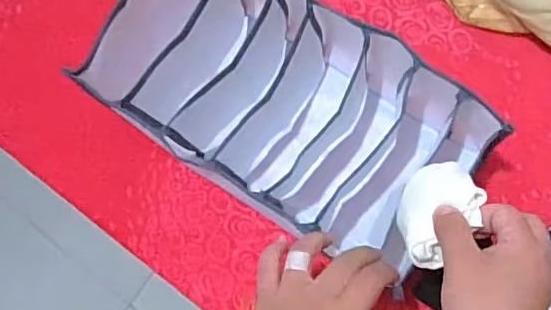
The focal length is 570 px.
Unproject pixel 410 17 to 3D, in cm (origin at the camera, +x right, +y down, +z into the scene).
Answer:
(14.6, -14.6, 59.4)

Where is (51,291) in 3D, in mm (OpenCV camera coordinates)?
(-524, 327, 1407)

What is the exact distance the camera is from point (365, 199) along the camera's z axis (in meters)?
0.570

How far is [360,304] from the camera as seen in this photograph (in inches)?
15.11

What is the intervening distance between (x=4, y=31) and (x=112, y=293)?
2.981 feet

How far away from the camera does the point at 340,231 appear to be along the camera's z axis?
563 mm

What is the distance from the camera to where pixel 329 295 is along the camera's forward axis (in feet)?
1.263

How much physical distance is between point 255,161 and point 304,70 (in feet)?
0.344

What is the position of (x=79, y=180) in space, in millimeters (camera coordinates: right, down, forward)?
(-206, 28, 634)

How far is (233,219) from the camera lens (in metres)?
0.592

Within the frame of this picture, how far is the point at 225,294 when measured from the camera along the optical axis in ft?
1.915

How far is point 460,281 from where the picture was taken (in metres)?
0.336

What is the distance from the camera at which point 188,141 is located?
1.755 feet

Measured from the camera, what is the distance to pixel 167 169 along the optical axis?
0.615m
